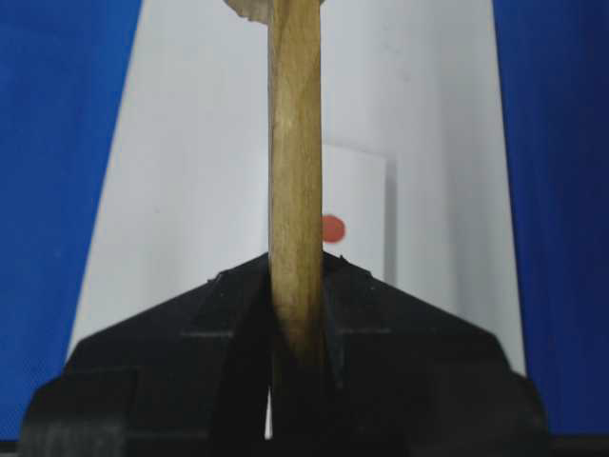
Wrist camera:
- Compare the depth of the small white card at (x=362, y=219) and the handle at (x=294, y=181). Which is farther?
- The small white card.
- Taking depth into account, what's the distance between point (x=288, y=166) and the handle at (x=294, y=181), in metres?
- 0.003 metres.
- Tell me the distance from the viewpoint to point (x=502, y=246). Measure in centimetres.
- 36.6 centimetres.
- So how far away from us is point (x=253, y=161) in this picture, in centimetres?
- 35.2 centimetres.
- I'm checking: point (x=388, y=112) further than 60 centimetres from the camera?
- No.
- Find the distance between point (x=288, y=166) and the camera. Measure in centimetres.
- 13.0 centimetres.
